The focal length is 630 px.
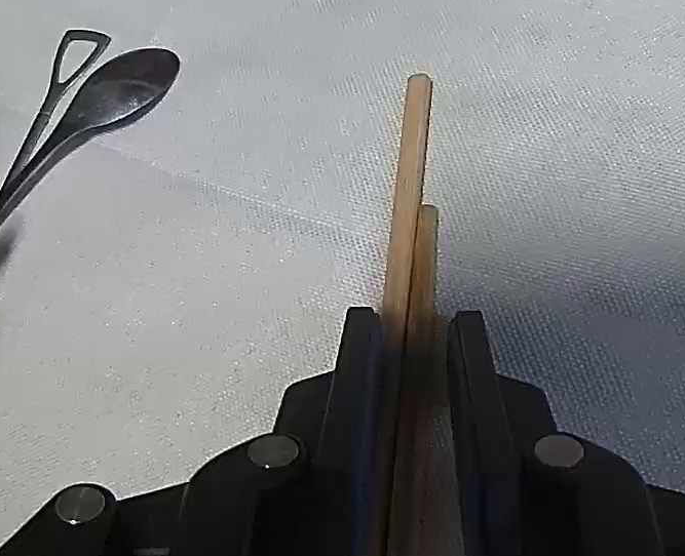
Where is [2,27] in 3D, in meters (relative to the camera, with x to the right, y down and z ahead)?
(-0.150, -0.100, 0.229)

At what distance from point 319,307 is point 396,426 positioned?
0.033m

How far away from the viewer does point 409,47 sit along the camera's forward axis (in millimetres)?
156

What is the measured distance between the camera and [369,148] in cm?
15.0

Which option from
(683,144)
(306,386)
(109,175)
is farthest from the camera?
(109,175)

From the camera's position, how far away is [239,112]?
0.167 meters

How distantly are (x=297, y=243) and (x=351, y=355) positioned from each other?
4.8cm

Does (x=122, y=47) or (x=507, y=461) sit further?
(x=122, y=47)

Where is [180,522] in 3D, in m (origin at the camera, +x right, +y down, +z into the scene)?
(-0.020, 0.030, 0.072)

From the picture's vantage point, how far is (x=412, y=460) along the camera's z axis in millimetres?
124

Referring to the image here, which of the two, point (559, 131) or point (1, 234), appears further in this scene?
point (1, 234)

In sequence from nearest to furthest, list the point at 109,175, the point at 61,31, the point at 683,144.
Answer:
the point at 683,144, the point at 109,175, the point at 61,31

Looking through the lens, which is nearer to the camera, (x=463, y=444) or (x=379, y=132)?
(x=463, y=444)

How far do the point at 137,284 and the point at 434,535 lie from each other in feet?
0.313

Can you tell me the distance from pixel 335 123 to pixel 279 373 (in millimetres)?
63

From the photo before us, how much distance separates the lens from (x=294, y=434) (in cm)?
9.2

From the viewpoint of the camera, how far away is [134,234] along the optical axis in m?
0.165

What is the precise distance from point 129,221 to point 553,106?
0.115m

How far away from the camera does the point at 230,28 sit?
180 mm

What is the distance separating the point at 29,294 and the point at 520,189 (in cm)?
14.0

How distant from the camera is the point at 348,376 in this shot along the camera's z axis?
0.330ft

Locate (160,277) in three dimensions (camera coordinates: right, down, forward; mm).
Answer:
(-46, 1, 158)

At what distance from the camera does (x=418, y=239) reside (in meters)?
0.138
